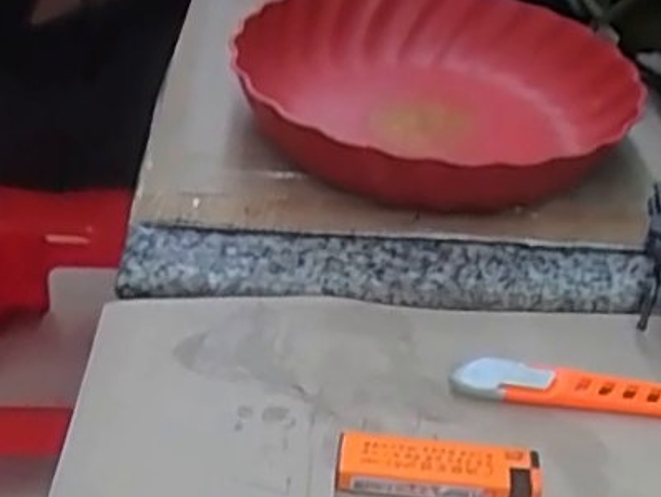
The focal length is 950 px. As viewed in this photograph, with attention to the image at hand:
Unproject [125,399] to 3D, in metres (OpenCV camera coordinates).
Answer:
(-0.086, 0.063, 0.404)

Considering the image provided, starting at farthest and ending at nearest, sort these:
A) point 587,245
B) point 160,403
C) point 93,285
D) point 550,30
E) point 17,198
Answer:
point 93,285, point 17,198, point 550,30, point 587,245, point 160,403

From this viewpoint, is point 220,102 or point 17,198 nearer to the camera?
point 220,102

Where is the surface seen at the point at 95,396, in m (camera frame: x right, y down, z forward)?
(-0.097, 0.061, 0.402)

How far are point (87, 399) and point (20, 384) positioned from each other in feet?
3.954

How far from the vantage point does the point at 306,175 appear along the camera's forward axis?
1.734 feet

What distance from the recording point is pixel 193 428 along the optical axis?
15.63 inches

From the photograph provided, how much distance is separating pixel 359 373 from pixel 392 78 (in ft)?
0.979

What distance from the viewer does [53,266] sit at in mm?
1462

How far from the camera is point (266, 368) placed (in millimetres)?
434

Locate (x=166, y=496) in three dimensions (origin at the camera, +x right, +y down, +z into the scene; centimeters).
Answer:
(-6.2, 9.3, 36.5)

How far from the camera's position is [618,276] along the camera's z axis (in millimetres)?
498

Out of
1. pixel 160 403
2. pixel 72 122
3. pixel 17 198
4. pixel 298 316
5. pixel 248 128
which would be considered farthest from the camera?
pixel 17 198

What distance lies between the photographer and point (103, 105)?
0.844 m

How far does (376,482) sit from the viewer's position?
1.231ft

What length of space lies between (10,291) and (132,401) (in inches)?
45.67

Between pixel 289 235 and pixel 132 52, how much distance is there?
1.321 ft

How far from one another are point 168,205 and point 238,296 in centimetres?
7.9

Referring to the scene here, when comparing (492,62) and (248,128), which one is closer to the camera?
(248,128)

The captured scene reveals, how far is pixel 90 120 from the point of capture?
0.842 meters

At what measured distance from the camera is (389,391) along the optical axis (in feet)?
1.397

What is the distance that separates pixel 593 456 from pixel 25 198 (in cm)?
78.8

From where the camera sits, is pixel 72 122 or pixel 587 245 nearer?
pixel 587 245
